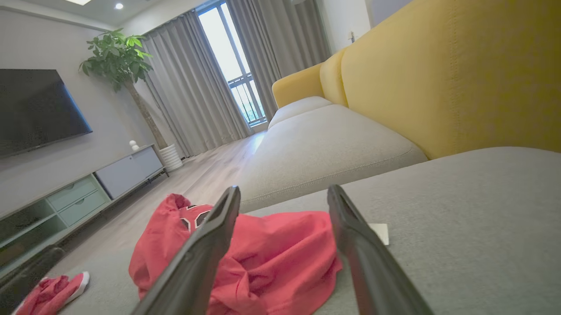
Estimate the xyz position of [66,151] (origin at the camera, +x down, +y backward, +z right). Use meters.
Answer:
(-0.241, -2.125, -2.180)

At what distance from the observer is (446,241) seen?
0.718 ft

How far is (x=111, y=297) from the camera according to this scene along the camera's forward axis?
12.66 inches

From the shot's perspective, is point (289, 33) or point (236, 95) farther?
point (236, 95)

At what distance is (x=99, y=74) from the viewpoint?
8.853 ft

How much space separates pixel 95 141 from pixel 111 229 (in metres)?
1.270

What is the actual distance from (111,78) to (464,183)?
3707mm

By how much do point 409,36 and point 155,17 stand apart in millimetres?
3942

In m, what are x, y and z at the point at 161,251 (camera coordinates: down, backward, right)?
(0.090, -0.251, -0.140)

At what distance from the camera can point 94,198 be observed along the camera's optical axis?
1946 millimetres

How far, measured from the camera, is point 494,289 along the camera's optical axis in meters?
0.164

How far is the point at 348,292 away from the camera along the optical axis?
20.3 cm

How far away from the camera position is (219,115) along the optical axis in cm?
369.6

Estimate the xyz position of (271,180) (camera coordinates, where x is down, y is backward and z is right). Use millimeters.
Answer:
(14, -626, -28)

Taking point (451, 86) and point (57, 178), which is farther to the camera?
point (57, 178)

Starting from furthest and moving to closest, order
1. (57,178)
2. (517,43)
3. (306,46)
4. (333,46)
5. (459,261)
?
1. (306,46)
2. (333,46)
3. (57,178)
4. (517,43)
5. (459,261)

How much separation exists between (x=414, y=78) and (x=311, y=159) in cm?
33.0

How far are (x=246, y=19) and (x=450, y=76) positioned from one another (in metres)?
3.511

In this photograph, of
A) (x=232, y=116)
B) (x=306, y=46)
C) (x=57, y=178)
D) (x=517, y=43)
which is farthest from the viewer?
(x=232, y=116)

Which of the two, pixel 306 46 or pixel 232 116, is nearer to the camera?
pixel 306 46

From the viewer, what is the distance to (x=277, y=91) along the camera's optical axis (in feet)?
8.738

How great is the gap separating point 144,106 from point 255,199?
3232mm

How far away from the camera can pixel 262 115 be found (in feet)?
12.362
